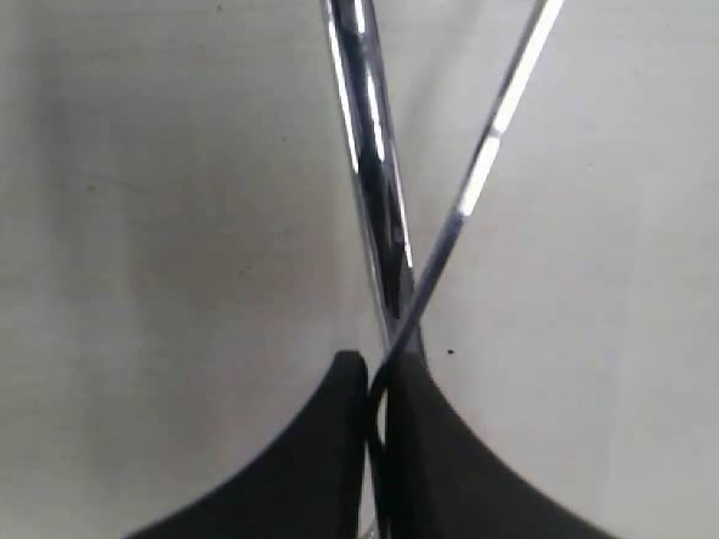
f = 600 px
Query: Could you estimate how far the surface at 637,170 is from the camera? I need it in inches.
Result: 5.8
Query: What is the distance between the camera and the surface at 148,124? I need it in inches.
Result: 5.6
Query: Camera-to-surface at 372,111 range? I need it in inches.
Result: 5.5
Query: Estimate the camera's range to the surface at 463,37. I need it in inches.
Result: 5.3
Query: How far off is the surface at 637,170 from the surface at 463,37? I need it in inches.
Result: 2.1
